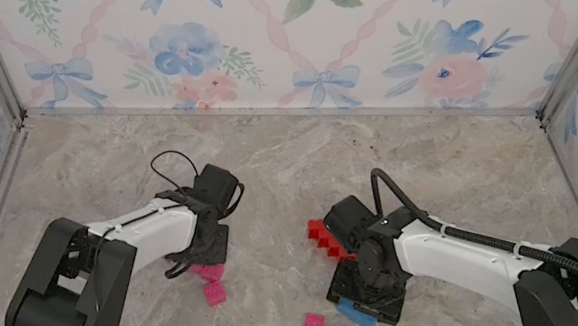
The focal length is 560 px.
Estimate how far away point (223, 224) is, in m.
0.696
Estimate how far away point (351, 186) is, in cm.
110.8
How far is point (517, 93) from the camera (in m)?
1.237
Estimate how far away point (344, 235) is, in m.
0.795
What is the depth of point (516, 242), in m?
0.554
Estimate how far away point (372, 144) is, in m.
1.181
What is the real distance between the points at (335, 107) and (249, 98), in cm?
19.7
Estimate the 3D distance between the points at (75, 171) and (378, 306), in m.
0.654
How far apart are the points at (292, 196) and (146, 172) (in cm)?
30.0
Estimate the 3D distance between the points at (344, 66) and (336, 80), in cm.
3.8
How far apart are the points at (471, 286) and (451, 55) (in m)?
0.687
